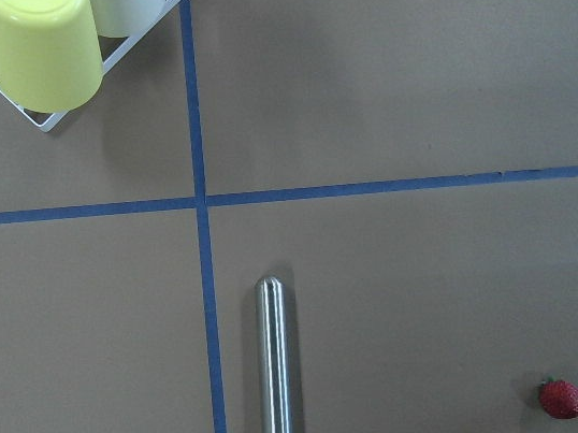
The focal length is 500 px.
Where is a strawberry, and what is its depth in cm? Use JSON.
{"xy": [558, 393], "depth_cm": 39.7}
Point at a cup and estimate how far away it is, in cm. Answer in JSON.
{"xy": [44, 51], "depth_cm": 31.2}
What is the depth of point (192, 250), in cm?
42.7
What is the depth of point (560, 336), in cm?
42.7
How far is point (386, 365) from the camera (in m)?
0.421
